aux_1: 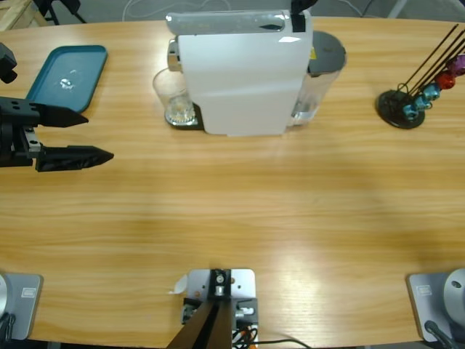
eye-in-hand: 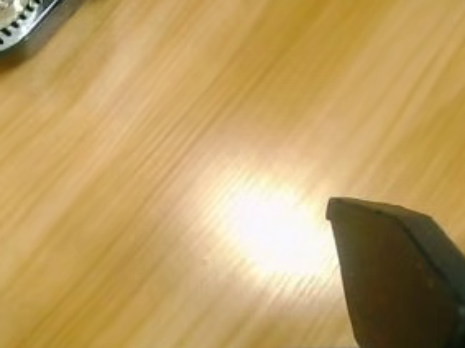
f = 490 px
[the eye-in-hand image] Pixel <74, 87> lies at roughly 28.4 centimeters from the camera.
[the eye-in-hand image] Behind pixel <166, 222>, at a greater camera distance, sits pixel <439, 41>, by 8.3 centimeters.
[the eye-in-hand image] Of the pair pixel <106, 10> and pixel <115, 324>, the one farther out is pixel <106, 10>.
